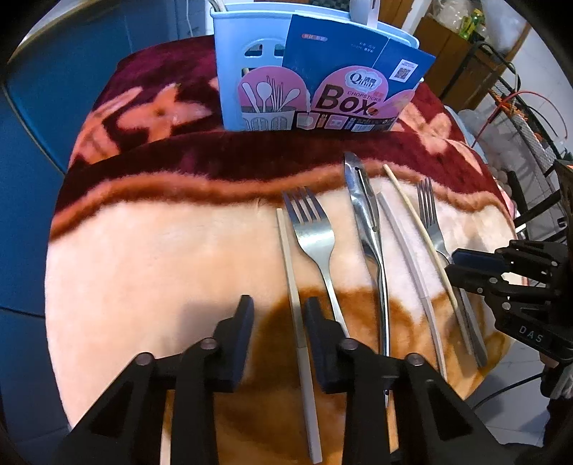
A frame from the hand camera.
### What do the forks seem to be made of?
They seem to be made of shiny metal.

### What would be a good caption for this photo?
Robot grippers reach over utensils laid out on a patterned cloth.

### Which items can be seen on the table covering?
There are two forks, a pair of metal tongs, three thin sticks and a blue box.

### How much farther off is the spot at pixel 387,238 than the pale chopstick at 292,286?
The spot at pixel 387,238 is 0.021 m farther back.

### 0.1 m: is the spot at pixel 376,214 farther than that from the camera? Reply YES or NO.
YES

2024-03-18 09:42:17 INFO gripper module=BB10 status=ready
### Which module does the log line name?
The log line names module BB10.

